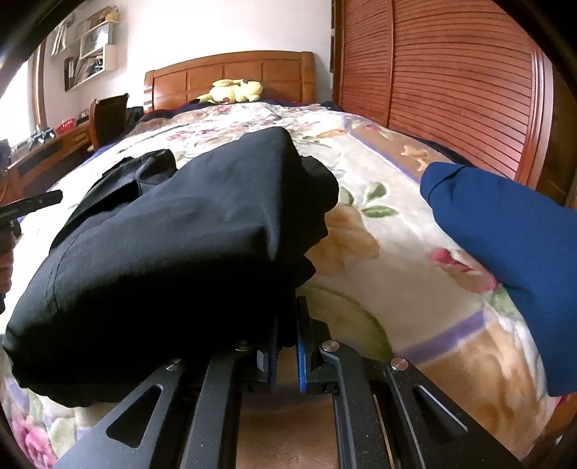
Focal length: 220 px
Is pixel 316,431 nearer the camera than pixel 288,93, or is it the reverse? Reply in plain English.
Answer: Pixel 316,431 sits closer.
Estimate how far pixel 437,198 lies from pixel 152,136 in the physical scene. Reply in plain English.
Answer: 132.0 cm
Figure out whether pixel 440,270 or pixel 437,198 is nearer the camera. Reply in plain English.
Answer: Pixel 440,270 sits closer.
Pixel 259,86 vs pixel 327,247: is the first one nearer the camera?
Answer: No.
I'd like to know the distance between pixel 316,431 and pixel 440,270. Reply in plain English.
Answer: My estimate is 20.8 cm.
